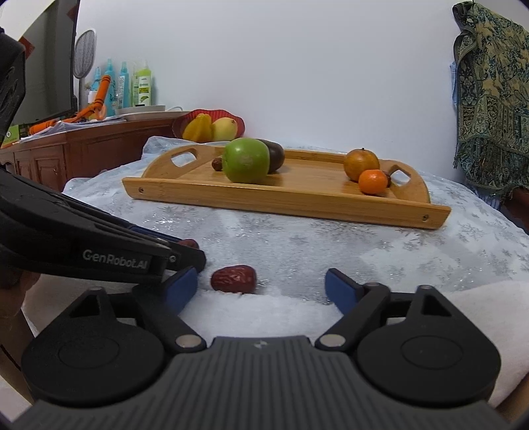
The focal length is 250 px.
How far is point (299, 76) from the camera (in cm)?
69.5
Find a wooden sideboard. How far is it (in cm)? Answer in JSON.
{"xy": [58, 166], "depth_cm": 41.2}
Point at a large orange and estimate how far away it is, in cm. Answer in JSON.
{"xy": [359, 160], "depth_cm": 30.9}
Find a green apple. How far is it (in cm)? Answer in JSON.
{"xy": [245, 157], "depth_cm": 26.8}
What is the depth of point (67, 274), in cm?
6.5
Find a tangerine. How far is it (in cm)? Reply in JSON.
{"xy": [372, 181], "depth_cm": 26.9}
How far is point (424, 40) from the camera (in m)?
0.514
